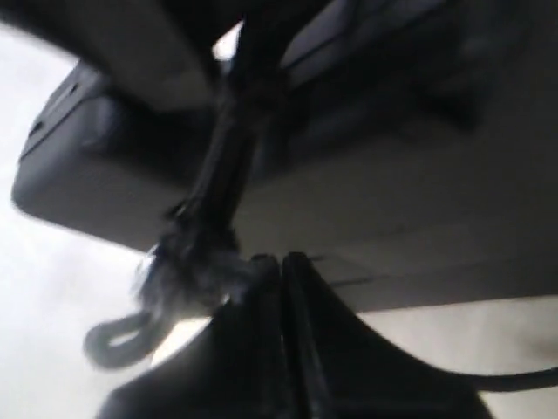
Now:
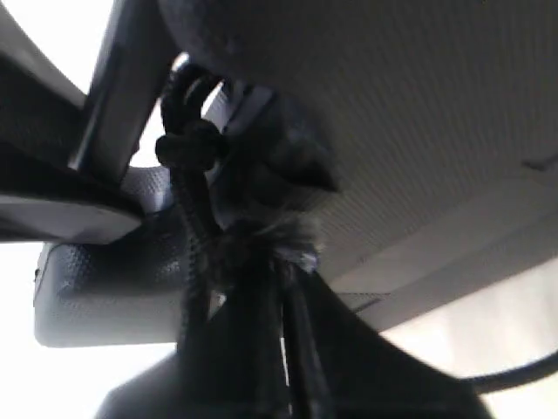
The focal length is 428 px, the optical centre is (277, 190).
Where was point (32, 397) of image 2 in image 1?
out of view
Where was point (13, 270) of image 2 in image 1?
out of view
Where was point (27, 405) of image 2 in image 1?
out of view
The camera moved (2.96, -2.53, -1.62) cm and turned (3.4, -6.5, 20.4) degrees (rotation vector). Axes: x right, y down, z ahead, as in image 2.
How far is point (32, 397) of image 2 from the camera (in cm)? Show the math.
Match in image 1: out of view, so can't triangulate
Estimated depth ≈ 36.7 cm
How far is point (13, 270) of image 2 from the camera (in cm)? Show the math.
Match in image 1: out of view, so can't triangulate
Estimated depth ≈ 39.2 cm
